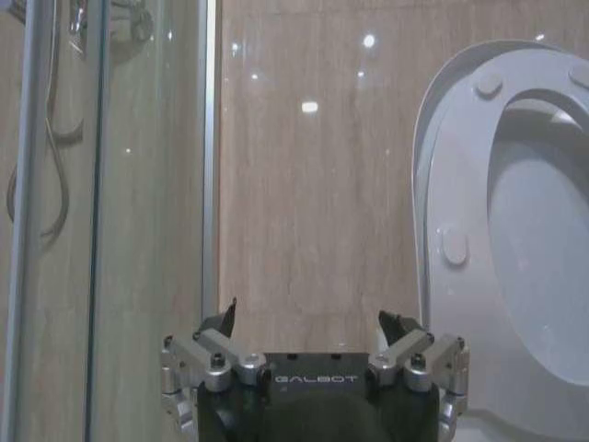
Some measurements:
Estimate the camera's range to point x=379, y=34. In cm, please. Answer: 78.5 centimeters
Estimate the camera's range to point x=360, y=109. In cm, please. Answer: 77.3 centimeters
Estimate the camera's range to point x=55, y=323. In cm, please. Answer: 37.7 centimeters
Estimate the camera's range to point x=66, y=288. In cm, please. Answer: 38.8 centimeters
Estimate the camera's range to point x=308, y=136. In cm, please. Answer: 77.6 centimeters
Estimate the camera's range to point x=317, y=145. In cm, please. Answer: 77.2 centimeters
